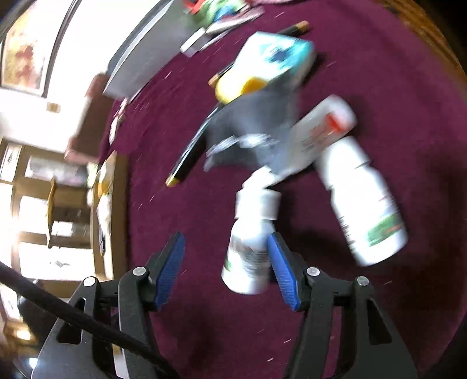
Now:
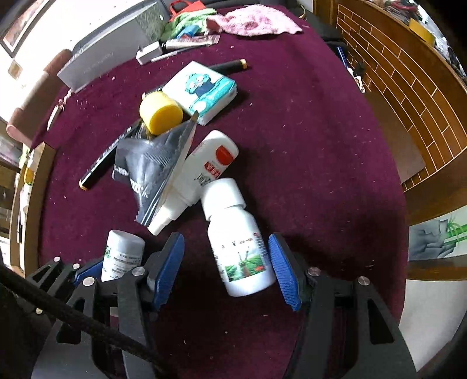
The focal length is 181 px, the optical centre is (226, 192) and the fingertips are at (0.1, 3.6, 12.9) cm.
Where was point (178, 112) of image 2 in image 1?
[262, 84]
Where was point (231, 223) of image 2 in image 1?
[362, 184]
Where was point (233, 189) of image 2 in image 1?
[356, 148]
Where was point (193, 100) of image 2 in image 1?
[277, 67]
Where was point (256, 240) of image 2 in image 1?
[390, 196]
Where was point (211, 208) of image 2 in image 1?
[337, 173]
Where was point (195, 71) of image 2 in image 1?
[264, 41]
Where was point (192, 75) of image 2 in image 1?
[263, 45]
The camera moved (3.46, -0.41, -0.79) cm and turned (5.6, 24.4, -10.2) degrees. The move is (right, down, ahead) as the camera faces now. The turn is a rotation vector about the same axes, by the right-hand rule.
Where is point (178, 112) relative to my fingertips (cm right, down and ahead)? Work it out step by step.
Match in image 1: (262, 84)
Lens distortion: too large to triangulate
Depth by eye ≈ 16.6 cm
Right of the camera ≈ -4.9 cm
Down from the camera ≈ -8.1 cm
Offset = (right, down, depth) - fingertips = (-4.9, -8.1, 16.6) - (0.1, 3.6, 12.9) = (-5.0, -11.7, 3.7) cm
Between the fingers? no
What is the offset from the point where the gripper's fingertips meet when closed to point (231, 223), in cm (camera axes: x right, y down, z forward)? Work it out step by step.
Match in image 1: (362, 184)
Lens distortion: too large to triangulate
Depth by eye ≈ 11.4 cm
Right of the camera = (x - centre x) * depth / focal length = (231 - 226) * 11.4 / 181 = 0.3 cm
Down from the camera = (y - centre y) * depth / focal length = (223 - 192) * 11.4 / 181 = 2.0 cm
Offset = (right, down, depth) - fingertips = (0.3, 2.0, 11.4) - (0.1, 3.6, 12.9) = (0.2, -1.6, -1.5) cm
Between the fingers? no
